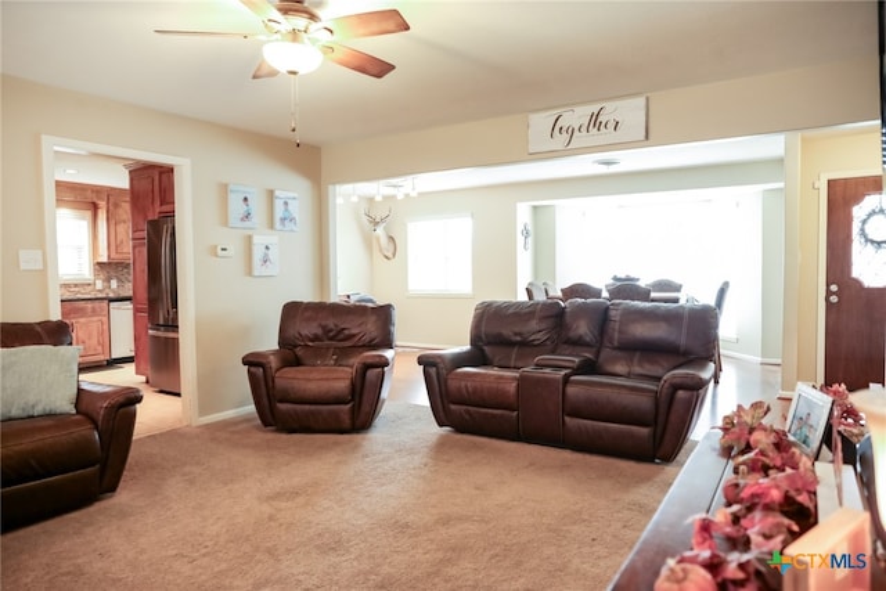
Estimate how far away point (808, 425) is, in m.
1.71
